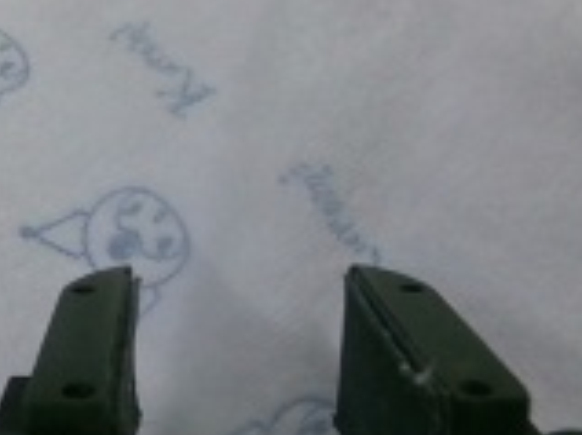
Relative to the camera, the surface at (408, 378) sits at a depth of eight centimetres.
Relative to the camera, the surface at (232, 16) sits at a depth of sixteen centimetres.
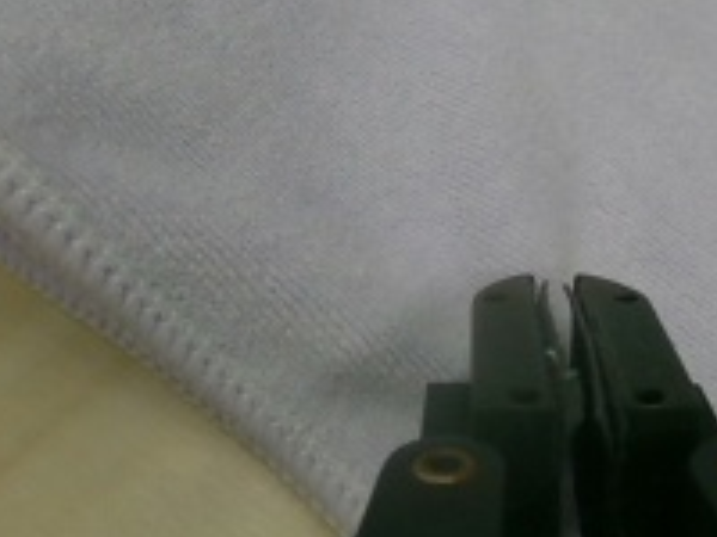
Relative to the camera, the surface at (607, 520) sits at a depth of eight centimetres.
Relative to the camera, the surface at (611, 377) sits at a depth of eight centimetres.
